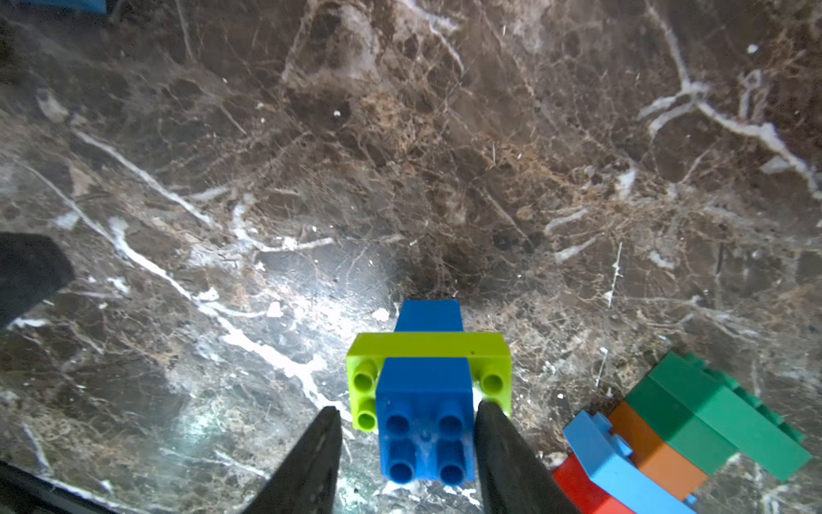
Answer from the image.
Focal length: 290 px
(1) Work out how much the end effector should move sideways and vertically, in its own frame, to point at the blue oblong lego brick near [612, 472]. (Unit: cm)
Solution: 10.5 to the right / 7.3 down
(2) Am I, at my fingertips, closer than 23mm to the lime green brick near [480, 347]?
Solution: no
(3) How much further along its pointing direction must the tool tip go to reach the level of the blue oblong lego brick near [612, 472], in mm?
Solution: 25
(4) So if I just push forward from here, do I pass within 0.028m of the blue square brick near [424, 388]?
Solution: yes
